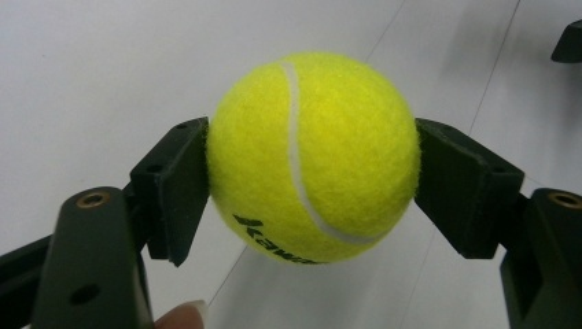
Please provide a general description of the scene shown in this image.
A bright yellow tennis ball with a white seam and dark printed lettering is held between the black jaws of a gripper. The background is a plain, pale surface crossed by a few thin lines. Part of a fingertip is visible near the bottom edge, and a dark object appears at the upper right edge.
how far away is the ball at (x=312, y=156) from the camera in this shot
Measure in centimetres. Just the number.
8.1
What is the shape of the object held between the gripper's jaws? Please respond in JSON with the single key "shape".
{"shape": "sphere"}
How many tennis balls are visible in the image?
There is one tennis ball visible in the image.
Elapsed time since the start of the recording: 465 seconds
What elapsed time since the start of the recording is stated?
The stated elapsed time is 465 seconds.
